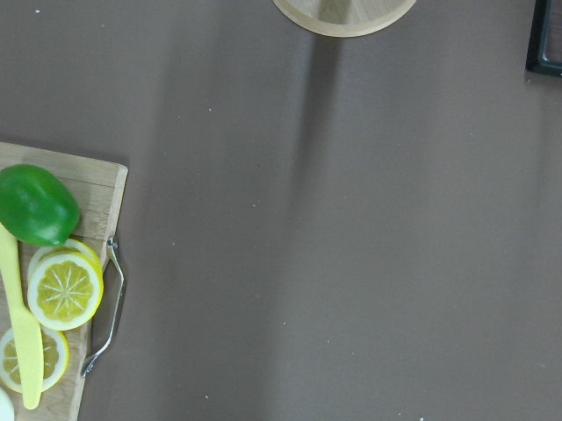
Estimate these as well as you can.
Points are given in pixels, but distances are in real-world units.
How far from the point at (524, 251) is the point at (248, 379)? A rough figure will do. 10 in
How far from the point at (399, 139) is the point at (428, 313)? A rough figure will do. 6 in
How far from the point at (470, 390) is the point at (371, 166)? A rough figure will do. 8 in
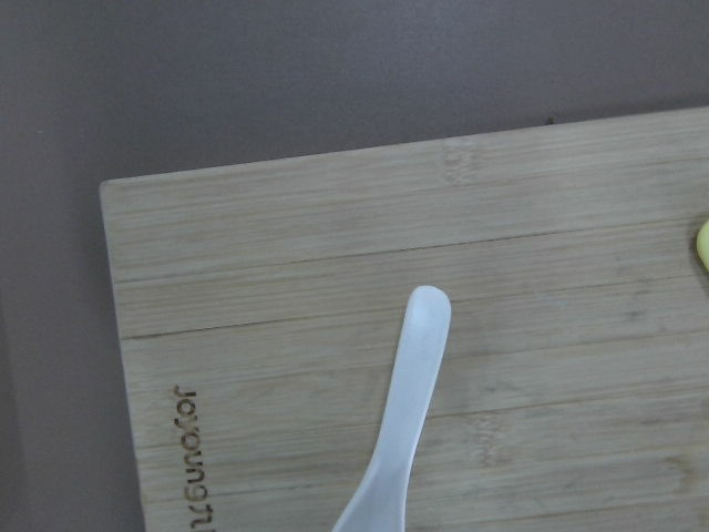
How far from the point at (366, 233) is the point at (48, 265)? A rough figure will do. 5 in
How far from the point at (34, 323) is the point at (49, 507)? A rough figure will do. 3 in
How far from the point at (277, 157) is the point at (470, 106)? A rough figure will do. 3 in
